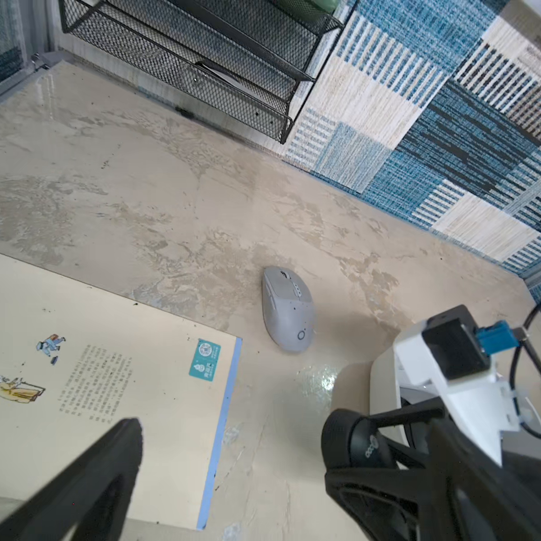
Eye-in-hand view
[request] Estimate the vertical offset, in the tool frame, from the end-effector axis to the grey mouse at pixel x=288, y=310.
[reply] down: 11.7cm
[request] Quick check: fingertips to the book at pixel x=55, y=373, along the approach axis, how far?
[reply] 12.2cm
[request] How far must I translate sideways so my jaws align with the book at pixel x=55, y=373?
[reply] left: 19.2cm
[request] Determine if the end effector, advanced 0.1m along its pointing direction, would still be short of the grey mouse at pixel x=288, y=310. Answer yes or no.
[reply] yes
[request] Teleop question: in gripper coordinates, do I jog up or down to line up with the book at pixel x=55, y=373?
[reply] down
